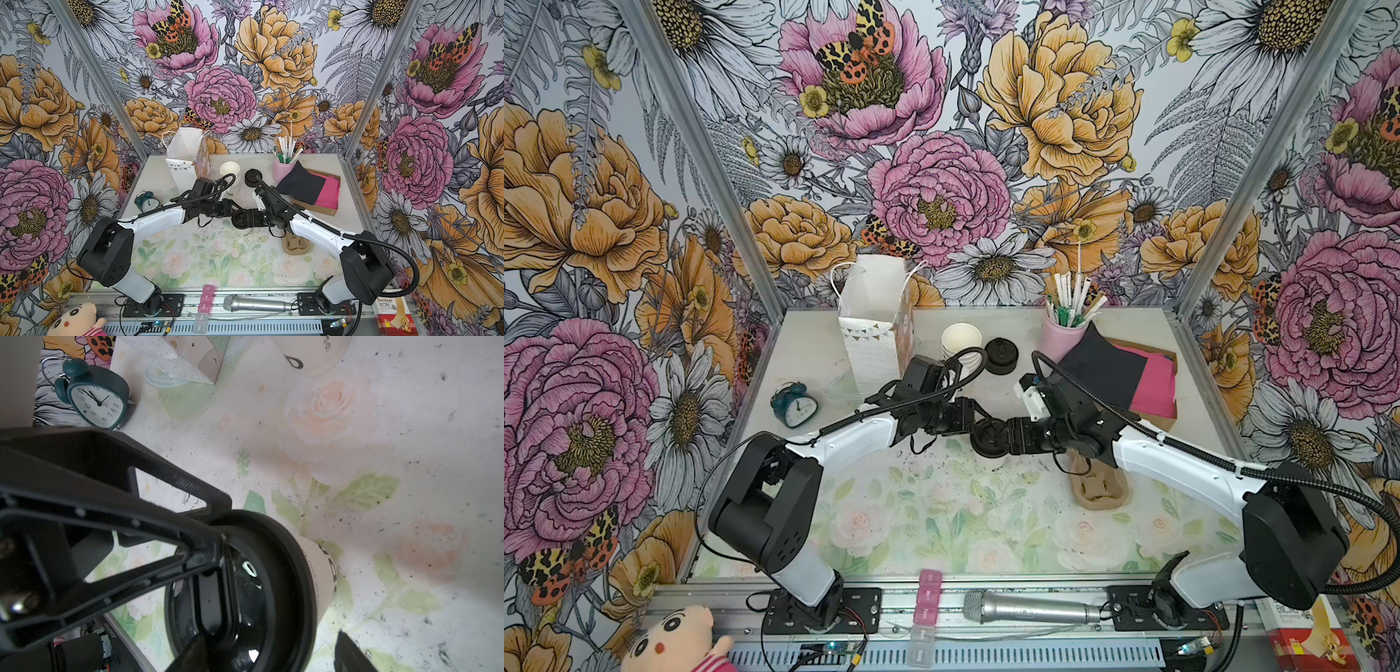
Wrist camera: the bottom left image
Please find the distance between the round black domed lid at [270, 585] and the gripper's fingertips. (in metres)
About 0.027 m.
